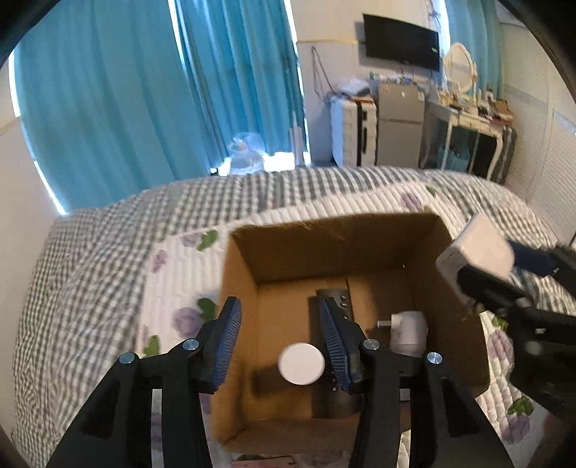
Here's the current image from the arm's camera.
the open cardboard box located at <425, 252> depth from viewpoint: 218mm
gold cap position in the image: can't see any gold cap
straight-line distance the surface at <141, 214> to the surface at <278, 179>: 297mm
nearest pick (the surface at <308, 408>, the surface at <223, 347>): the surface at <223, 347>
